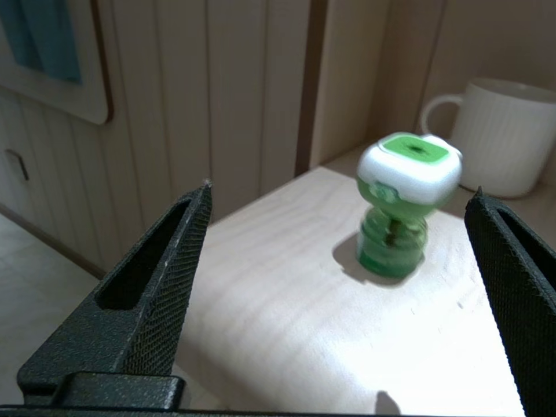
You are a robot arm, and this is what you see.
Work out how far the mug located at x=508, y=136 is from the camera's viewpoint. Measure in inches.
12.7 inches
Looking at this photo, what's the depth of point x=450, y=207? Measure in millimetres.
332 millimetres
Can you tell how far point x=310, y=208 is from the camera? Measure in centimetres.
31.3 centimetres
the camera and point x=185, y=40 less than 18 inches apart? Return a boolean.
false
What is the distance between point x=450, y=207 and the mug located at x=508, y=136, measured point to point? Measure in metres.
0.082 metres
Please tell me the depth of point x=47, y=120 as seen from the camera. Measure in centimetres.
108.7 centimetres
